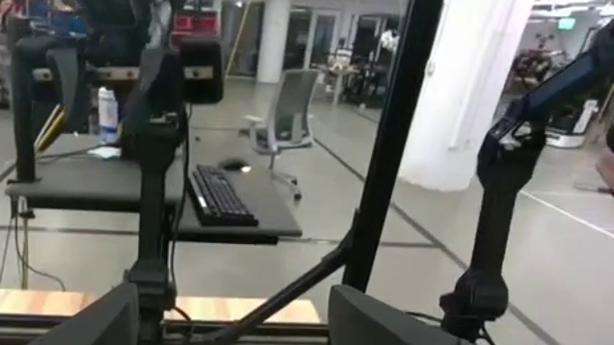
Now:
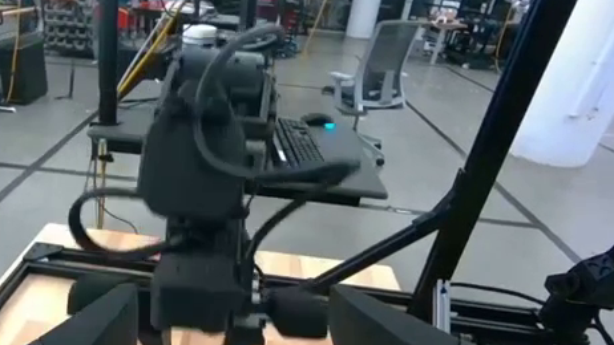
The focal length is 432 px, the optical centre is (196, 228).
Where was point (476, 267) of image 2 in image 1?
[386, 291]
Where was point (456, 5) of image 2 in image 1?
[349, 54]
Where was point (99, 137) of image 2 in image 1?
[17, 194]
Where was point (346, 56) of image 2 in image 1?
[257, 100]
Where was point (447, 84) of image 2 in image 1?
[349, 122]
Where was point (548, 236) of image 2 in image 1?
[448, 255]
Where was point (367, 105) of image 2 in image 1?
[280, 145]
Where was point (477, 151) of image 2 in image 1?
[368, 193]
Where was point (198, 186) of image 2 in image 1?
moved
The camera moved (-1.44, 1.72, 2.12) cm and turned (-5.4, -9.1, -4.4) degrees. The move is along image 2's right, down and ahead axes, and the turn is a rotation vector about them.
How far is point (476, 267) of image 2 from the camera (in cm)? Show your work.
Same point in image 1: (386, 291)
Lens distortion: small
Corrected for the turn = (386, 291) rotated by (5.4, 9.1, 4.4) degrees = (468, 272)
Shift in x = 468 - 476 = -8 px, too small to triangulate
Depth ~ 244.0 cm
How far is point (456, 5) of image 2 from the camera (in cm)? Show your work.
Same point in image 1: (349, 54)
Lens distortion: small
Corrected for the turn = (349, 54) rotated by (5.4, 9.1, 4.4) degrees = (458, 5)
Shift in x = 458 - 456 = 2 px, too small to triangulate
Depth ~ 528.1 cm
